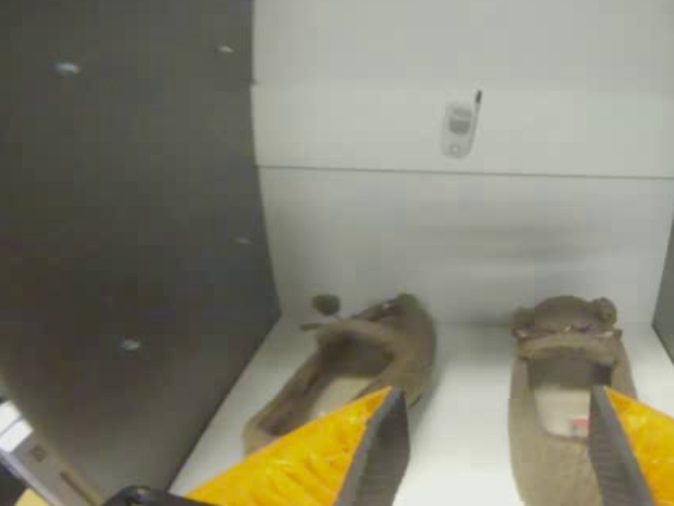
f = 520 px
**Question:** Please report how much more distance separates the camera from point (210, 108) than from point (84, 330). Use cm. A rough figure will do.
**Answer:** About 11 cm.

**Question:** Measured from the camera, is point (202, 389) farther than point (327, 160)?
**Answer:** No.

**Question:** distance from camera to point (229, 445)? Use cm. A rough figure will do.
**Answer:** About 33 cm.

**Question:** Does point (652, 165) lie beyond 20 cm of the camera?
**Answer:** Yes.

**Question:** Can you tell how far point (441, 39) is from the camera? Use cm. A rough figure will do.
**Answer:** About 35 cm.

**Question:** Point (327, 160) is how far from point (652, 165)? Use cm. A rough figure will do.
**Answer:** About 26 cm.

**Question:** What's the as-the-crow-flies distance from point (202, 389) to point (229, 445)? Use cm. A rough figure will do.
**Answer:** About 5 cm.

